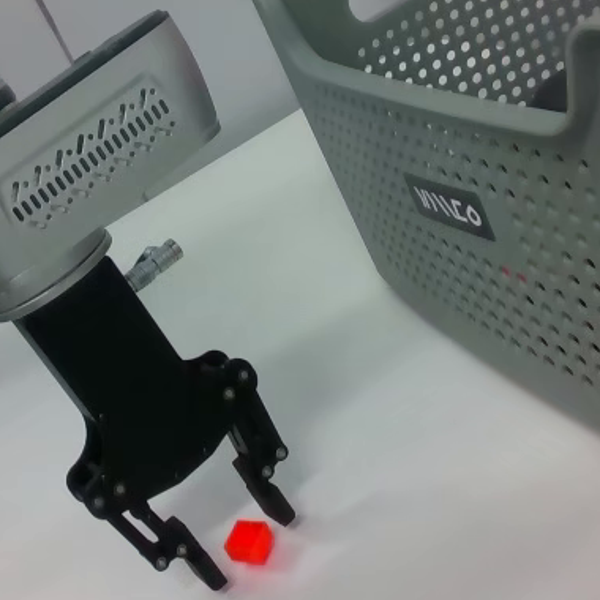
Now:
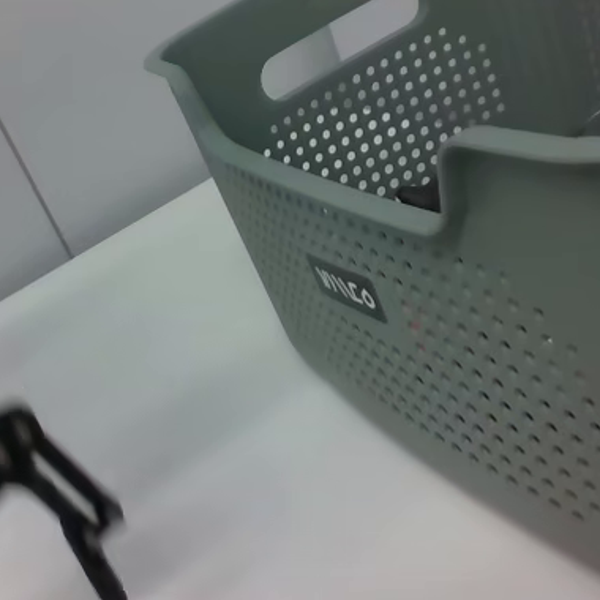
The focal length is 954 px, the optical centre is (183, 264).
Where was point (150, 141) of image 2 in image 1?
[225, 80]
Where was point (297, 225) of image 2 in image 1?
[395, 143]
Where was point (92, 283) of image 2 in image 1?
[170, 224]
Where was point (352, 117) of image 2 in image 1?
[444, 39]
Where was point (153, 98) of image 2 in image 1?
[228, 36]
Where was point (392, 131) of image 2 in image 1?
[486, 53]
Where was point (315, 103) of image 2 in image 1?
[405, 24]
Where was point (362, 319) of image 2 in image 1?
[466, 239]
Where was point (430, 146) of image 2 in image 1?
[526, 68]
